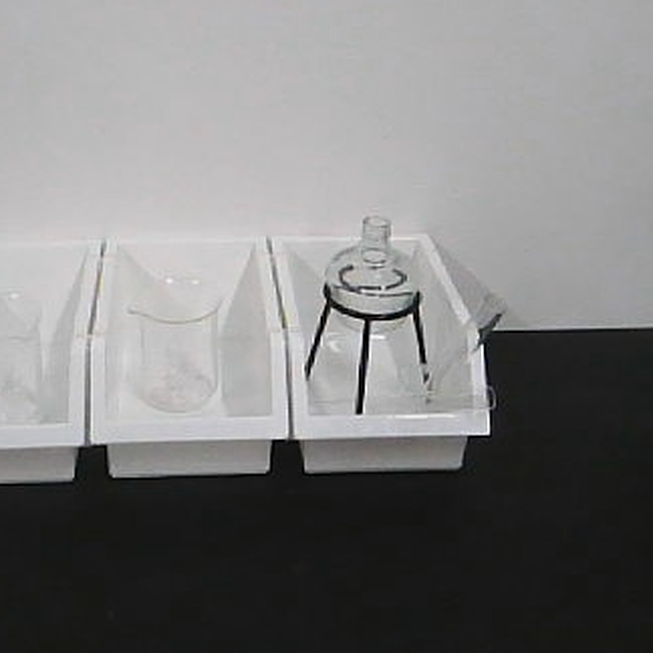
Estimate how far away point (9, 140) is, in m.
0.90
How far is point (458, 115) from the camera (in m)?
0.92
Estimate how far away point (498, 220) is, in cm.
95.6
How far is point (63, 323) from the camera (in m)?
0.97
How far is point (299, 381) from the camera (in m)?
0.78
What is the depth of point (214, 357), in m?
0.94
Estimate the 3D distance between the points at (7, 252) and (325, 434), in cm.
35.6
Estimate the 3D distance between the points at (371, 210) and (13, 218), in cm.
34.1
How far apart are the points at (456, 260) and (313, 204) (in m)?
0.15
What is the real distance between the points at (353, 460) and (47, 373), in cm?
29.9
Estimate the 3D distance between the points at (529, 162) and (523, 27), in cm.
12.9
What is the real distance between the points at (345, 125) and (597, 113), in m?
0.24
